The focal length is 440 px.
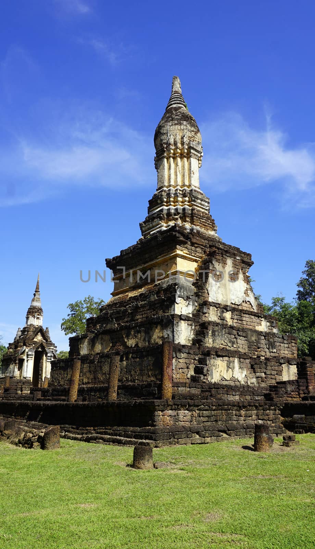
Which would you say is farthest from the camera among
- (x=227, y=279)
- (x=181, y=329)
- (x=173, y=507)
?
(x=227, y=279)

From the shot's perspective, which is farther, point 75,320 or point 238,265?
point 75,320

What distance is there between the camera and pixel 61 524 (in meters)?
4.52

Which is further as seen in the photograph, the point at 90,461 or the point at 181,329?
the point at 181,329

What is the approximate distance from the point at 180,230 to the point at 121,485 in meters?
10.1

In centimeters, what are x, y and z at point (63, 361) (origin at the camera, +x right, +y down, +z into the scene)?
(-355, 325, 1639)

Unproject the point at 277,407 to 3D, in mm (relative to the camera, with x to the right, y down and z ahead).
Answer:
(3433, 3785, 12461)

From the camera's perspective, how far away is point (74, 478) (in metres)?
6.62

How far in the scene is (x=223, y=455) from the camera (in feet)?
27.7

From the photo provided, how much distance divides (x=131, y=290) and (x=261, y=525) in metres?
12.9

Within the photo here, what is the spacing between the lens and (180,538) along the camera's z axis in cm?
416

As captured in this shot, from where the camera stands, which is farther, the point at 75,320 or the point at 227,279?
the point at 75,320

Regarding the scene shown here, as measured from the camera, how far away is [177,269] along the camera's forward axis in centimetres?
1490

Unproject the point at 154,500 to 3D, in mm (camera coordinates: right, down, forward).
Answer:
(-31, 2756, 5324)

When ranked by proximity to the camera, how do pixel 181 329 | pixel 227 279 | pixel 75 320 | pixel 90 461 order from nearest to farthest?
pixel 90 461
pixel 181 329
pixel 227 279
pixel 75 320

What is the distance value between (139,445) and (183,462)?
3.57 ft

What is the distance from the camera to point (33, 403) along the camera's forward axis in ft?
48.1

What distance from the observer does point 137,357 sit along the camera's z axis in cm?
1231

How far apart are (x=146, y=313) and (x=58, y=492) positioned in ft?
28.4

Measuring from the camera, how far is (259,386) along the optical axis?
13.3 m

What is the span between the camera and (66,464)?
7.79 m

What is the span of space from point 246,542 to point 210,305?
975 cm

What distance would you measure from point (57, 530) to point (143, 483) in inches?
80.9
